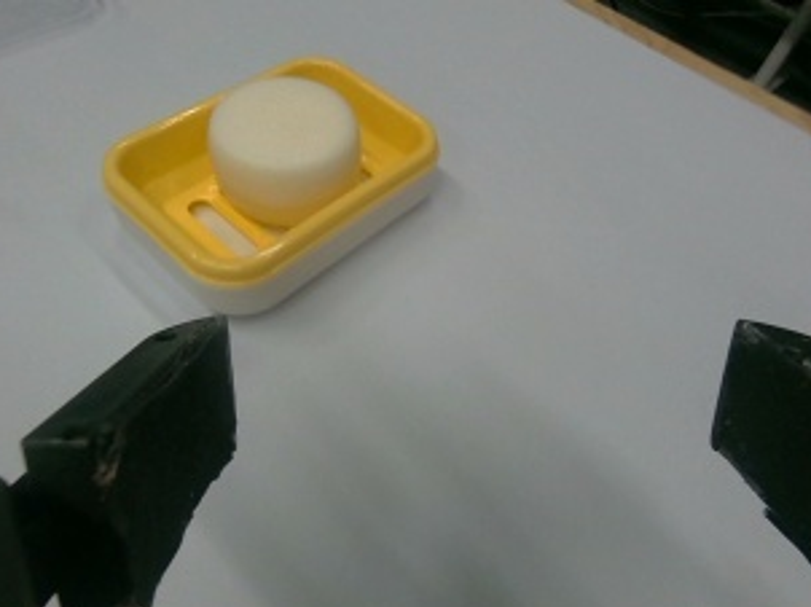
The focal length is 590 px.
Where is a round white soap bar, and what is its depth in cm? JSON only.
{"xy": [283, 143], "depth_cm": 23.6}
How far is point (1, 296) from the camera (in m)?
0.23
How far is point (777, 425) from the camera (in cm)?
7.8
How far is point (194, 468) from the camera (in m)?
0.08
